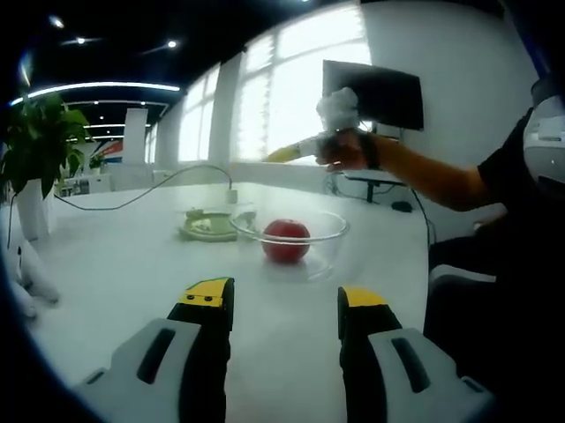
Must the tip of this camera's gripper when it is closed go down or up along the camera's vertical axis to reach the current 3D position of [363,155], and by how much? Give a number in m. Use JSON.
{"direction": "up", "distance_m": 0.144}

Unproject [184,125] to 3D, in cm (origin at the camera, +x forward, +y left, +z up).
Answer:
(350.8, 239.6, 182.5)

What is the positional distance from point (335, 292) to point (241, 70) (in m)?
2.952

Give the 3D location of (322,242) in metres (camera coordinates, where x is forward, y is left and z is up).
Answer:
(0.199, -0.037, -0.041)

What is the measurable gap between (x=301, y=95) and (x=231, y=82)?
146.4cm

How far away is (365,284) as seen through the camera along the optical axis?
0.709 feet

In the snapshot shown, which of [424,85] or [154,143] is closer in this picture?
[424,85]

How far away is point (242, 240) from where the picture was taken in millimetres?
220

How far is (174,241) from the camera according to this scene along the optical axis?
0.966 feet

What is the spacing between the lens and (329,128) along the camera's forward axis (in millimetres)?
303

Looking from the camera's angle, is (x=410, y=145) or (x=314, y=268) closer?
(x=314, y=268)

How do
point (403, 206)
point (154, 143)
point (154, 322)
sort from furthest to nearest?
point (154, 143), point (403, 206), point (154, 322)

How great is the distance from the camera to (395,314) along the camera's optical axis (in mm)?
152

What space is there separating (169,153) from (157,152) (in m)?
1.647

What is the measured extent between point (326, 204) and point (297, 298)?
611 mm

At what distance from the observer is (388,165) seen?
0.309m

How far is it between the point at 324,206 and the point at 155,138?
694.5 cm

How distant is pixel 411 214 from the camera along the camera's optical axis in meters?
0.646

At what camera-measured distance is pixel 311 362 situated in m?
0.104

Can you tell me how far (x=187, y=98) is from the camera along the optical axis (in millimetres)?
3447

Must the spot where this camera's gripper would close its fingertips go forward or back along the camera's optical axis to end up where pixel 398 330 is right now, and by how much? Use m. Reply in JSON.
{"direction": "back", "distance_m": 0.072}

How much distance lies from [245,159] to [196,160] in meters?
1.478

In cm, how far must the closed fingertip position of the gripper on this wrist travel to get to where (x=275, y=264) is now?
14.4

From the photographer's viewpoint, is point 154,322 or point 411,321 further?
point 411,321

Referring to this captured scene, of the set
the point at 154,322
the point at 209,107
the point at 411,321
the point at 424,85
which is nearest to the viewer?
the point at 154,322

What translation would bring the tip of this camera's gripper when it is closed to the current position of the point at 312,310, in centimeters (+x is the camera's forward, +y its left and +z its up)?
(4.5, -2.7, -5.8)

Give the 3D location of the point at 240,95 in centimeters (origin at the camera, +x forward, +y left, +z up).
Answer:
(218.1, 65.9, 150.3)
